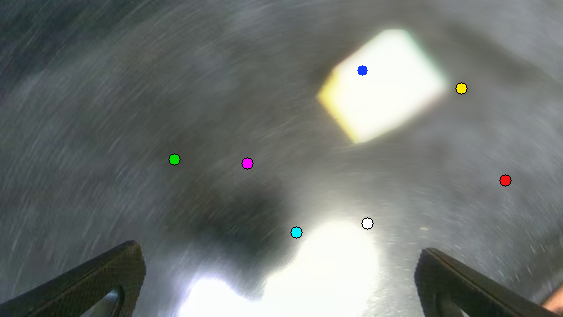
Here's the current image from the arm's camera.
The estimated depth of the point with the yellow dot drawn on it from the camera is 24.9 cm.
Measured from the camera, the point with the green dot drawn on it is 21.7 cm away.
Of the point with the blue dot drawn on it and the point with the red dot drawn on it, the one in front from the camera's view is the point with the blue dot drawn on it.
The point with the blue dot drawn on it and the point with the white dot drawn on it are 11.3 cm apart.
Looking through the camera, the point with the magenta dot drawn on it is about 22.2 cm away.
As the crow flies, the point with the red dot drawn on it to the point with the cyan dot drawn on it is 17.9 cm.
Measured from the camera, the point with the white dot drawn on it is 22.2 cm away.
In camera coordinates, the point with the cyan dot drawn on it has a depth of 21.6 cm.
